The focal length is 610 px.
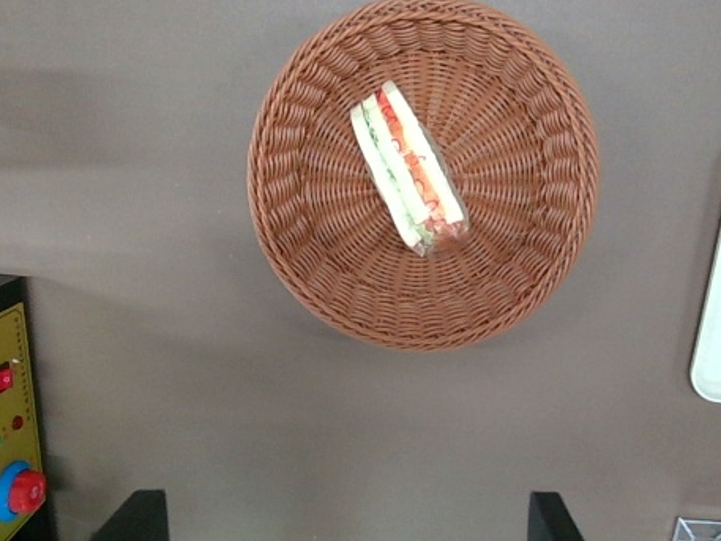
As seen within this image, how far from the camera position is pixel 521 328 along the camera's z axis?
0.595 meters

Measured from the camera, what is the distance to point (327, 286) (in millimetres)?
563

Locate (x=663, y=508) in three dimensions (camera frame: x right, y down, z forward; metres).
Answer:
(0.332, 0.261, 0.634)

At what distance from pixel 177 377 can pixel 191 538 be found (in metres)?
0.201

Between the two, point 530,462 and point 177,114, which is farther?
point 530,462

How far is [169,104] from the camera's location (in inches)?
22.39

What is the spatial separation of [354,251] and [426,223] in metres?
0.141

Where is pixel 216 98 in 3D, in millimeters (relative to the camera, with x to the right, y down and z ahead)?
(-127, -153, 564)

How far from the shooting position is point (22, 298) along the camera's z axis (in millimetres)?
619

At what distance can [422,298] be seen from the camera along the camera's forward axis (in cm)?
57.9

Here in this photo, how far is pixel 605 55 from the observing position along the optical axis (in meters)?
0.525

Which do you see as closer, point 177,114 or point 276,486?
point 177,114

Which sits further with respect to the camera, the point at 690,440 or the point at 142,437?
the point at 142,437

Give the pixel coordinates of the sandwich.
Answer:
(409, 169)

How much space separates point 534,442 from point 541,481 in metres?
0.050

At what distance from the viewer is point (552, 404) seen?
613mm

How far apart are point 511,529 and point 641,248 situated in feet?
1.105

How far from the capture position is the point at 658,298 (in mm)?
575

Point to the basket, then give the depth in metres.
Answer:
(317,267), 0.566 metres
